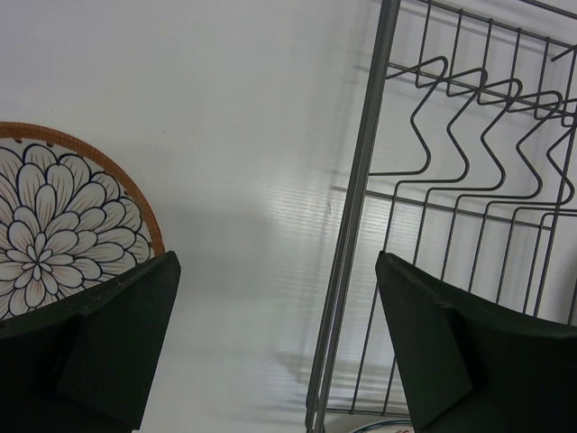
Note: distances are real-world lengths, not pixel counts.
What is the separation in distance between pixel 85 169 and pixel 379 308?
0.272 m

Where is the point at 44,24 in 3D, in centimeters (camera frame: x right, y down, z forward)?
(-19.1, -14.8, 27.1)

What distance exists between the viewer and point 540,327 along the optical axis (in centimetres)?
6.7

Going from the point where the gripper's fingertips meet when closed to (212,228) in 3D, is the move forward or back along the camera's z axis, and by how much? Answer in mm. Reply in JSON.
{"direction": "forward", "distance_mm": 149}

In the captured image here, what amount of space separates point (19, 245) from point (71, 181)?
0.211 feet

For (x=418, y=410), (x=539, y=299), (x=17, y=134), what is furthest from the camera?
(x=539, y=299)

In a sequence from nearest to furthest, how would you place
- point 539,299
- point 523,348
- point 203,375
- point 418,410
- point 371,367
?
point 523,348 → point 418,410 → point 203,375 → point 371,367 → point 539,299

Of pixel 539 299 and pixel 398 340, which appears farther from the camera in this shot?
pixel 539 299

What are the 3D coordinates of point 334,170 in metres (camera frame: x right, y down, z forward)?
(0.038, -0.041, 0.314)

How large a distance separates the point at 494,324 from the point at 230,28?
0.301 metres

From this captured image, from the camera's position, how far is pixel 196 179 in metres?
0.295

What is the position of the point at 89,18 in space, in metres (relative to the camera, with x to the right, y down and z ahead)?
(-0.159, -0.156, 0.276)

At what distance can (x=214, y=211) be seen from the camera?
29.8 centimetres

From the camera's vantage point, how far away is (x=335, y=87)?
1.019 feet

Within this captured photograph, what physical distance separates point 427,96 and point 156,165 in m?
0.248

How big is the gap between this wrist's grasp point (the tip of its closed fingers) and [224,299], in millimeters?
170

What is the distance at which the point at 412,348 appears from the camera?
0.105 metres

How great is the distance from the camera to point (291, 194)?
0.309m

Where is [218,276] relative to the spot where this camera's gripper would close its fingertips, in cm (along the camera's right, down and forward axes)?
(-5.6, 3.2, 15.2)

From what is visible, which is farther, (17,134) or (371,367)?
(371,367)

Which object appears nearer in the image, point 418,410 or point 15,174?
point 418,410

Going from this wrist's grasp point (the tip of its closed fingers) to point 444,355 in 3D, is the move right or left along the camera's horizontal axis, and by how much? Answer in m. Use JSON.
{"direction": "right", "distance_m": 0.043}

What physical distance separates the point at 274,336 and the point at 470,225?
21.3 centimetres

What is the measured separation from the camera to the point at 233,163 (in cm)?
29.9

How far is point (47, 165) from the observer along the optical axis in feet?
0.857

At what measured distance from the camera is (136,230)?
27.2 cm

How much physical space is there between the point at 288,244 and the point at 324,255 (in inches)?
1.35
